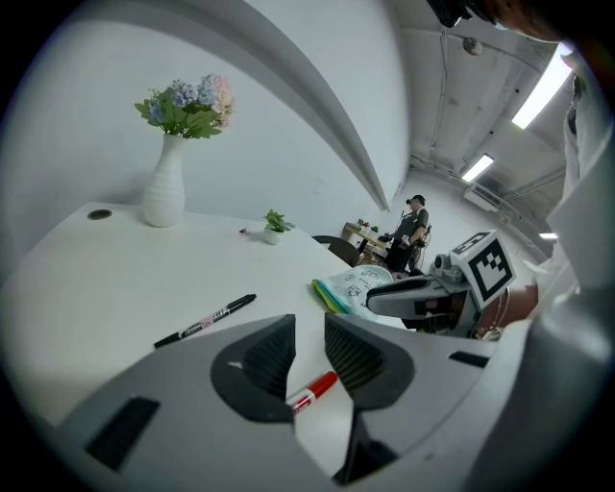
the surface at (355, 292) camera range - 0.262 m.
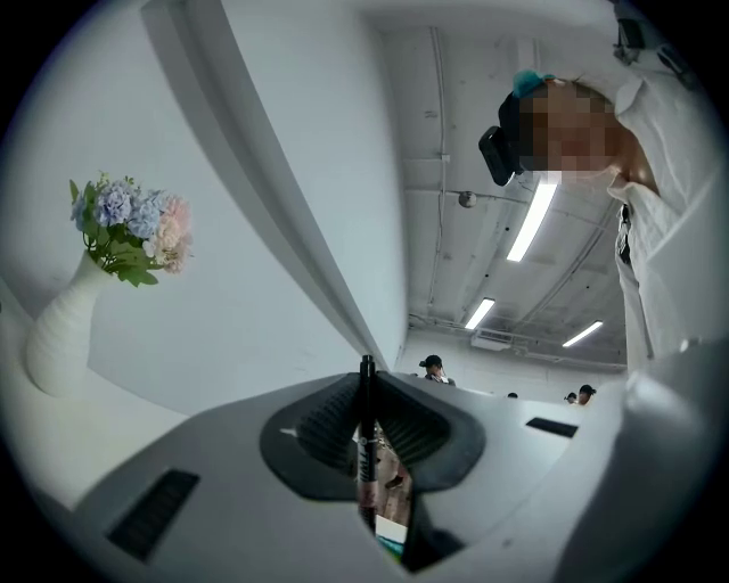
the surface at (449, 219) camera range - 2.076 m.
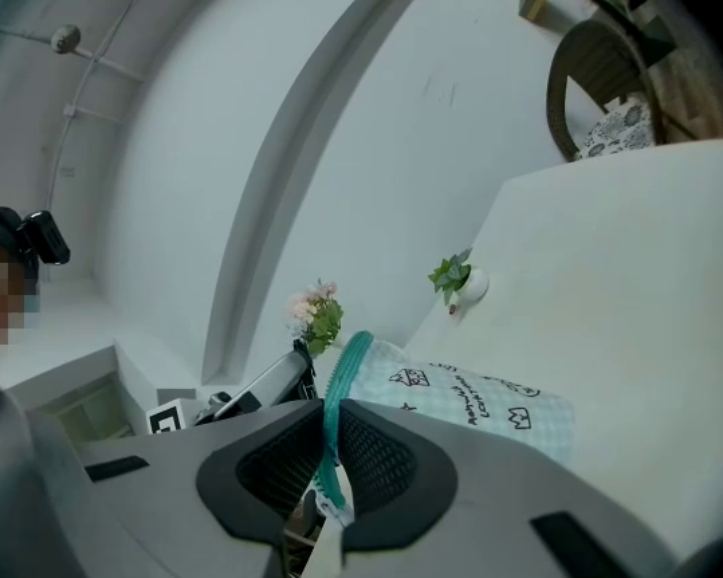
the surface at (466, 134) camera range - 0.615 m.
